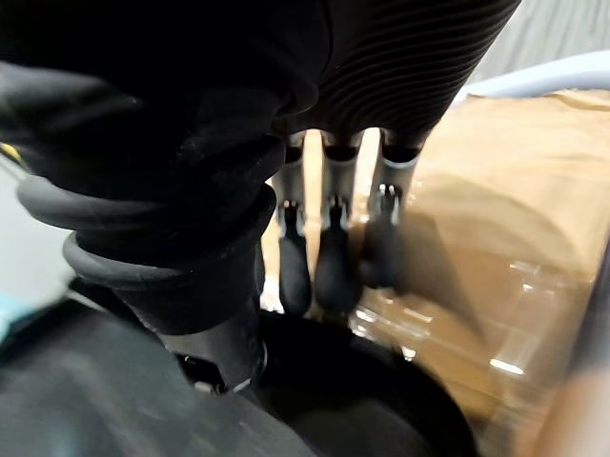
the point at 299,50 camera depth	0.046 metres
dist the point at 346,280 to the point at 594,326	0.080 metres
distance camera to the point at 594,326	0.092 metres
depth reading for the point at 187,130	0.045 metres
extra camera distance the point at 598,26 compared to the point at 372,51	0.762 metres
depth to the point at 404,261	0.118 metres
the point at 346,280 range from camera	0.111 metres
